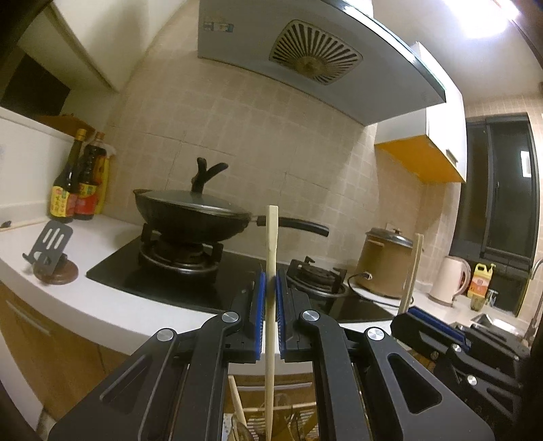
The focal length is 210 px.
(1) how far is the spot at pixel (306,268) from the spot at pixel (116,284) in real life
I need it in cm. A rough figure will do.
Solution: Around 53 centimeters.
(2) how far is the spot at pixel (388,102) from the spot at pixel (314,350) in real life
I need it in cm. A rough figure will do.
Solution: Around 96 centimeters.
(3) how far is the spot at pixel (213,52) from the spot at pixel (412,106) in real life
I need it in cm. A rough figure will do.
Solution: Around 86 centimeters.
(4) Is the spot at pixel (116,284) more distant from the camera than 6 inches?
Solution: Yep.
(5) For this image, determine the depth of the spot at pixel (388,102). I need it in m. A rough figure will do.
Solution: About 0.68 meters from the camera.
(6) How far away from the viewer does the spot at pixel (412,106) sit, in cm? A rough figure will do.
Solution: Depth: 61 centimeters.
